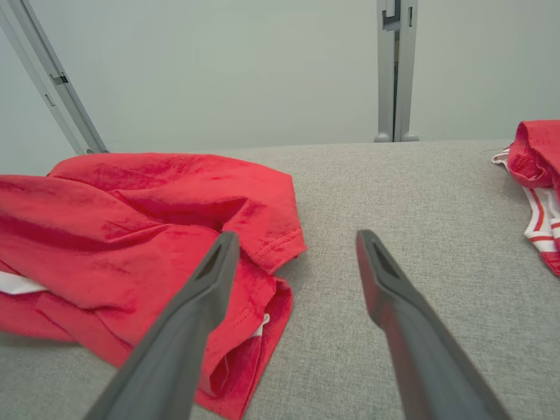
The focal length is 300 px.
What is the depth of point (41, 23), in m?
0.847
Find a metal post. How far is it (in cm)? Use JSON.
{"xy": [395, 69], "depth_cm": 67.5}
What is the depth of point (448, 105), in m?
0.669
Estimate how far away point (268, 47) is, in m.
0.716
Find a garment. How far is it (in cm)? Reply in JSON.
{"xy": [99, 235], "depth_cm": 24.1}
